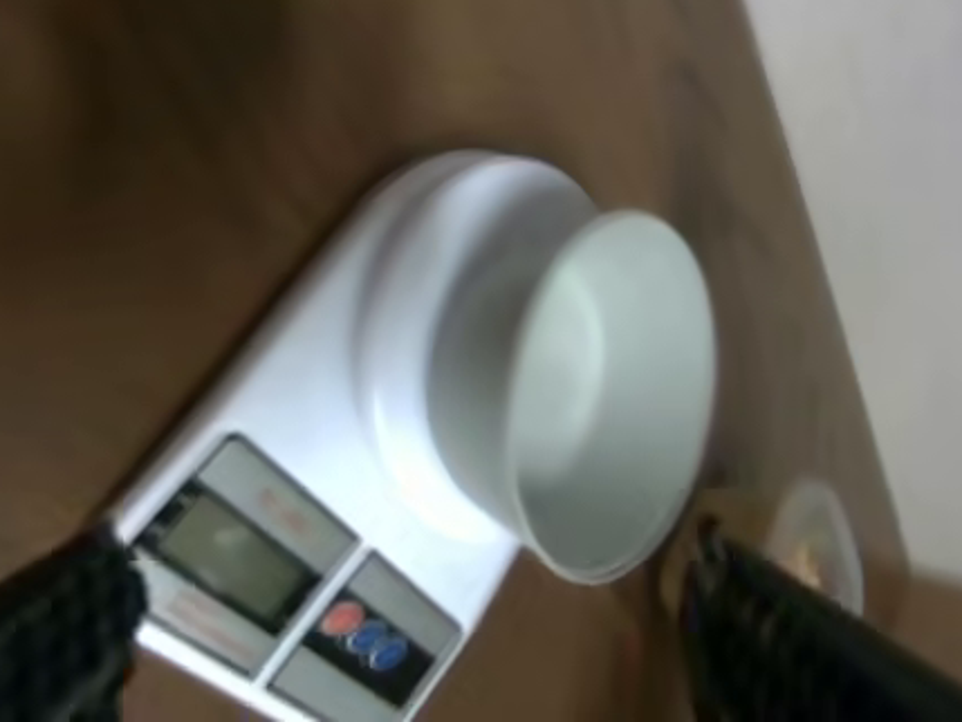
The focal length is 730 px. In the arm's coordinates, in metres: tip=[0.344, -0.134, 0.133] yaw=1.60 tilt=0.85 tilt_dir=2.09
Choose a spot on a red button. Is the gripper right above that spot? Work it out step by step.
Red button: pixel (344, 617)
Going straight down, the gripper lands at: (41, 405)
Error right in the picture ≈ 0.089 m
Error up in the picture ≈ -0.084 m
Picture right, in the arm's axes = (cos(yaw), sin(yaw)) = (cos(1.60), sin(1.60)) = (-0.029, 1.000)
Picture up, in the arm's axes = (-sin(yaw), cos(yaw)) = (-1.000, -0.029)
Move = error right × picture right + error up × picture up = 0.089 × (-0.029, 1.000) + (-0.084) × (-1.000, -0.029) = (0.081, 0.091) m
New position = tip + move = (0.344, -0.134) + (0.081, 0.091) = (0.425, -0.043) m
Distance to move = √(0.081² + 0.091²) = 0.122 m
Lined up (within 0.02 m)? 0.122 ≥ 0.02, so no
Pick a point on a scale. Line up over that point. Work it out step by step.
Scale: pixel (324, 561)
Going straight down, the gripper lands at: (41, 405)
Error right in the picture ≈ 0.078 m
Error up in the picture ≈ -0.060 m
Picture right, in the arm's axes = (cos(yaw), sin(yaw)) = (cos(1.60), sin(1.60)) = (-0.029, 1.000)
Picture up, in the arm's axes = (-sin(yaw), cos(yaw)) = (-1.000, -0.029)
Move = error right × picture right + error up × picture up = 0.078 × (-0.029, 1.000) + (-0.060) × (-1.000, -0.029) = (0.058, 0.080) m
New position = tip + move = (0.344, -0.134) + (0.058, 0.080) = (0.402, -0.054) m
Distance to move = √(0.058² + 0.080²) = 0.099 m
Lined up to begin with (within 0.02 m)? 0.099 ≥ 0.02, so no
